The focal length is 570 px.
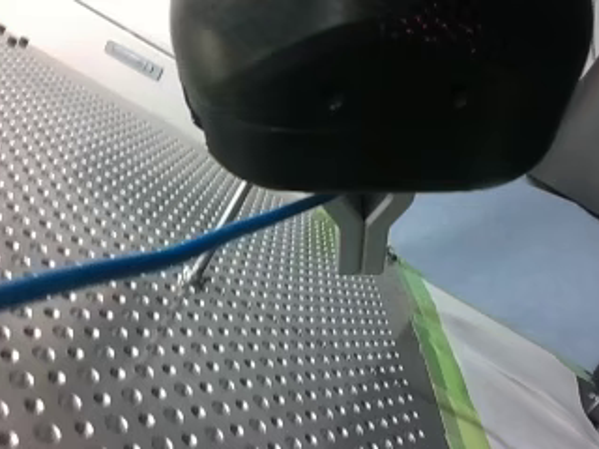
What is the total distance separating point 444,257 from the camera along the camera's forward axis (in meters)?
0.99

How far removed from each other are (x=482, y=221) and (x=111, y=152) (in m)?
0.78

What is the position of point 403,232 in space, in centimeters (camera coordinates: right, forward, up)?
(18.7, 101.8, -1.5)

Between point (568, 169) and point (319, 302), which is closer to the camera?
point (319, 302)

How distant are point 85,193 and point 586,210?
1.13 meters

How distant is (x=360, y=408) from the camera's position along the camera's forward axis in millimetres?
341

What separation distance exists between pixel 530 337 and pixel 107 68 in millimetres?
939

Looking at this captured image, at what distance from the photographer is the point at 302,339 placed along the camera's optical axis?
0.38m

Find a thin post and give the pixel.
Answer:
(201, 260)

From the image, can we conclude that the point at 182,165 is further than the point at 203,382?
Yes

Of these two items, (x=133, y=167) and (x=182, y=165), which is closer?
(x=133, y=167)

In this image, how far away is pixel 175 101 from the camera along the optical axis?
1.19m

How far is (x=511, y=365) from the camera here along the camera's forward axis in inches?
24.88

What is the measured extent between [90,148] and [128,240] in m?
0.16

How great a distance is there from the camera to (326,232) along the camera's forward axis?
67.8 centimetres

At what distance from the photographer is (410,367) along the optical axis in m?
0.44

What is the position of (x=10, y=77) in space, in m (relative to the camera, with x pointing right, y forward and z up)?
(-0.275, 0.557, 0.140)

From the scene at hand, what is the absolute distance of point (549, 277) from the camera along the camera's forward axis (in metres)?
1.02
